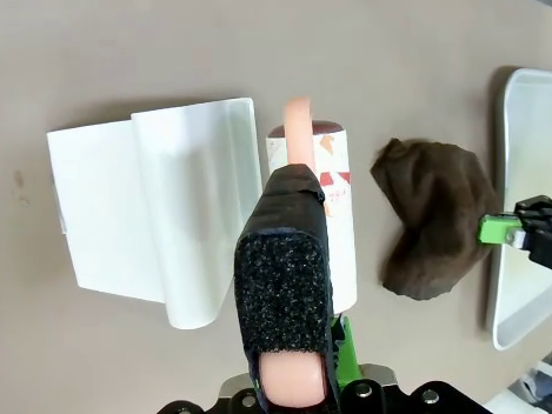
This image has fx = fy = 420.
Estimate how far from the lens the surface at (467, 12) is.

Close to 39.5 centimetres.

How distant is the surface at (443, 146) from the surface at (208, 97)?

Straight line: 20.3 centimetres.

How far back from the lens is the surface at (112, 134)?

It's roughly 21.1 centimetres from the lens.

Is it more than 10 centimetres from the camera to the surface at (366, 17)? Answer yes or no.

yes

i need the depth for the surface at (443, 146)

35.0 centimetres from the camera.

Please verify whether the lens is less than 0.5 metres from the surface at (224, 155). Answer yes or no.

yes

